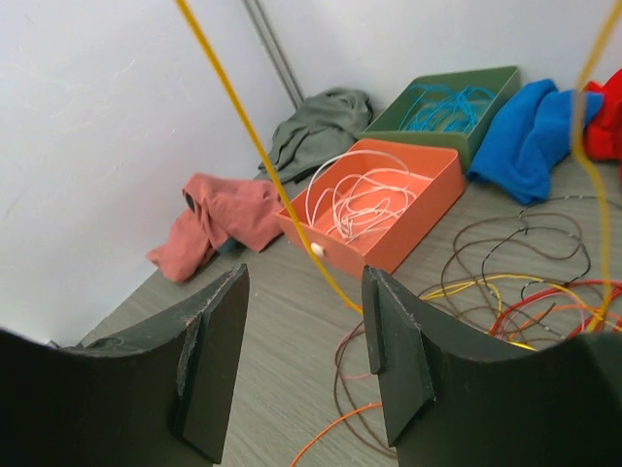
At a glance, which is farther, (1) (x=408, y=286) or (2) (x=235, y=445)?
(1) (x=408, y=286)

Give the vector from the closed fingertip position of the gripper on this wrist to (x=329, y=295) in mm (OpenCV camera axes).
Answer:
(25, 59, 326)

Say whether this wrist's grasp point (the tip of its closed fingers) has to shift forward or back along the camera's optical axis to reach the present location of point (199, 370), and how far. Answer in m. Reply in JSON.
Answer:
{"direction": "back", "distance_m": 0.061}

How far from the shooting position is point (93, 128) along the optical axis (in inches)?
25.90

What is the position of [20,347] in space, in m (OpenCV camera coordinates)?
(-0.031, 0.012, 0.040)

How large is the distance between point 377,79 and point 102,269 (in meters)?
0.649

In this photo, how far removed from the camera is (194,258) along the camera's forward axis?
2.034 ft

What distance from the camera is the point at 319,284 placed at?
498mm

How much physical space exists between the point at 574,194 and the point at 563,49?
9.28 inches

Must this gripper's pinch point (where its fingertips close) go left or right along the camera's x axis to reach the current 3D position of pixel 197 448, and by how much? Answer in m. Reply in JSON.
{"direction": "left", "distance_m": 0.024}

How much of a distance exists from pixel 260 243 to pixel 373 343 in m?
0.479

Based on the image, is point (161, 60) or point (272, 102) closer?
point (161, 60)

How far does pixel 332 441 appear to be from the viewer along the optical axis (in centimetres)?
34.4

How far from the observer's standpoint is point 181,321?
0.292 ft

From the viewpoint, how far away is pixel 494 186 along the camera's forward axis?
0.490m

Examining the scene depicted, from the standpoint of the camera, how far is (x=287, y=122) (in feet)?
2.742

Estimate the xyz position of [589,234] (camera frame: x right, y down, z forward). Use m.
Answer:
(0.282, 0.002, 0.383)

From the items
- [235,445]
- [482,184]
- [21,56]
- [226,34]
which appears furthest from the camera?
[226,34]

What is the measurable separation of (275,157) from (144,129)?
256 millimetres

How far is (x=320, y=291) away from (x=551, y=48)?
1.538ft

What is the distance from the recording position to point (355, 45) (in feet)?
2.397

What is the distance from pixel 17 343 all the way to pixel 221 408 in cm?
7.9

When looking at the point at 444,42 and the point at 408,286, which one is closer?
the point at 408,286

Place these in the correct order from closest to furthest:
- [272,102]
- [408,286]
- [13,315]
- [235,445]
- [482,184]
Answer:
[235,445]
[408,286]
[482,184]
[13,315]
[272,102]

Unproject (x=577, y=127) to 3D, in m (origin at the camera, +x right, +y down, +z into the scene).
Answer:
(0.304, -0.121, 0.432)

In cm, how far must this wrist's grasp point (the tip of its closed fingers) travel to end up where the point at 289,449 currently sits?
27.7

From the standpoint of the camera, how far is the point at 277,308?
1.633ft
